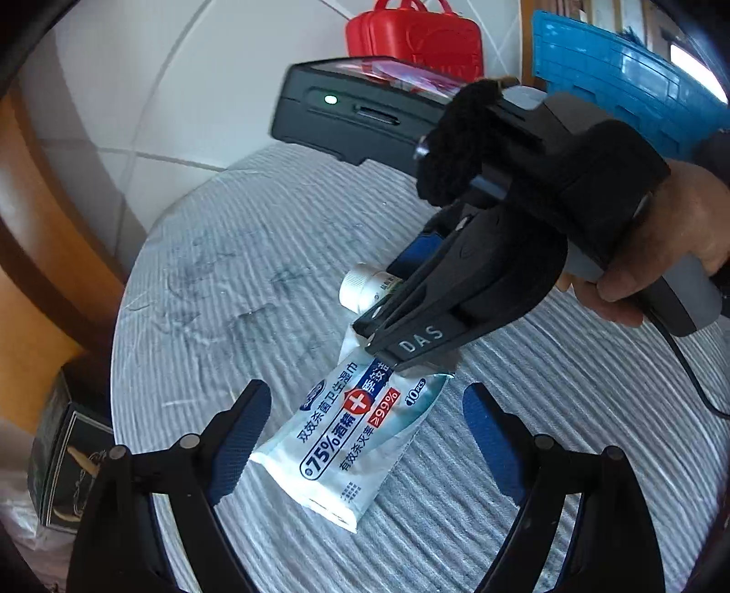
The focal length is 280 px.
Q: What is the Euclidean distance between the wet-wipe pack at (356, 438) and the surface at (160, 365)?
A: 190 mm
Q: In this picture, how far from the camera is the wet-wipe pack at (356, 438)?
A: 133 mm
Q: For the surface at (160, 365) and the surface at (286, 123), whose distance to the camera is larger?
A: the surface at (160, 365)
